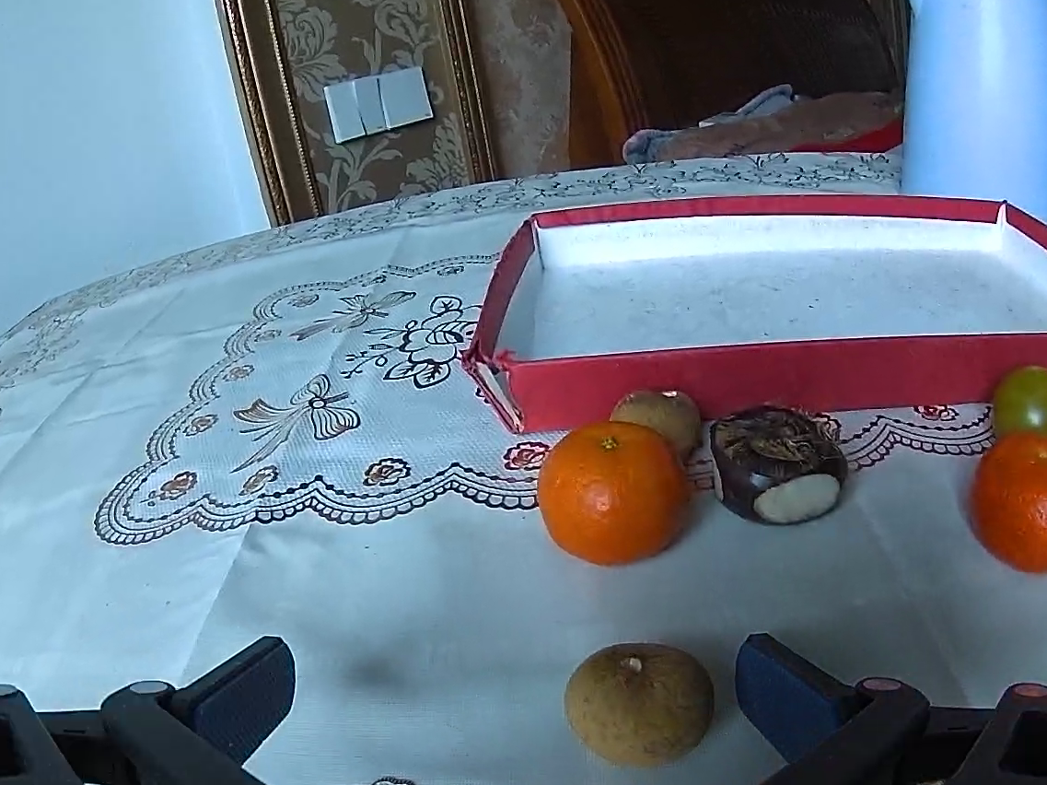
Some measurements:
Q1. Between the white electric kettle and the shallow red tray, which is further from where the shot was taken? Tell me briefly.
A1. It's the white electric kettle.

Q2. What's the as-the-crow-flies distance from the wooden chair at (709, 50) to the shallow red tray at (810, 386)? Tell me briefly.
A2. approx 56.9 inches

Q3. Tell me if the small brown longan is wider than 1.8 inches. Return a boolean.
A3. false

